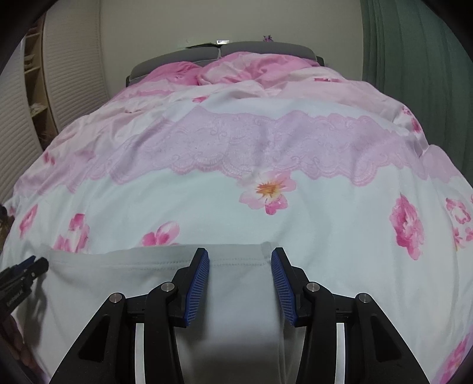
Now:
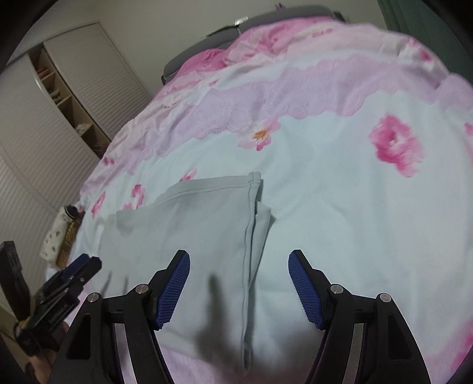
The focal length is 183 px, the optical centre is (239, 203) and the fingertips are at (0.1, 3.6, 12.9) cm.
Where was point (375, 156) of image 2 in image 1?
[396, 240]
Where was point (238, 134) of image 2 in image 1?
[237, 182]
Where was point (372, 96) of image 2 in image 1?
[383, 168]
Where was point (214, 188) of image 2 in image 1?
[219, 262]
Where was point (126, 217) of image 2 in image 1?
[63, 260]
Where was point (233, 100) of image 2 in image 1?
[231, 130]
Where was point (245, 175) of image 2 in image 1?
[257, 246]
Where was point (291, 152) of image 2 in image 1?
[312, 224]
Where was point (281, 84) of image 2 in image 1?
[289, 127]
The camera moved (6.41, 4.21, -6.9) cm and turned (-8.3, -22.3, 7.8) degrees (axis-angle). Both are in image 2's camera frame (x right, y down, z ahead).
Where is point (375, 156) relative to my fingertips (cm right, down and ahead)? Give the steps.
Match in image 1: (396, 240)
Lens distortion: too large to triangulate
Estimated depth ≈ 13.1 cm
Right of the camera ≈ 12.7 cm
Down from the camera ≈ -4.4 cm
From the fingertips = (right, down, depth) - fingertips = (12.7, -4.4, 13.1) - (0.1, 3.6, 12.9) = (12.6, -8.0, 0.2) cm
Is that point where the fingertips would close? no
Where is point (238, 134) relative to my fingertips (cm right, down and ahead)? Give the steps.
Match in image 1: (237, 182)
Lens distortion: small
With the camera's turn undone = (237, 182) rotated by (8.3, 22.3, -7.8) degrees = (307, 147)
Parallax in x = 307 - 238 = 69 px
Pixels from centre = 307 - 239 = 68 px
Depth = (focal length · move right - pixels from centre · move ahead) / parallax = (183 · 6.41 - 68 · (-6.9)) / 69 = (1173.03 - (-469.2)) / 69 = 1642.23 / 69 = 23.8 cm
Right of the camera ≈ -0.1 cm
Down from the camera ≈ -9.4 cm
From the fingertips = (right, down, depth) - fingertips = (-0.1, -9.4, 23.8) - (0.1, 3.6, 12.9) = (-0.2, -13.0, 10.9) cm
Is that point where the fingertips would close? no
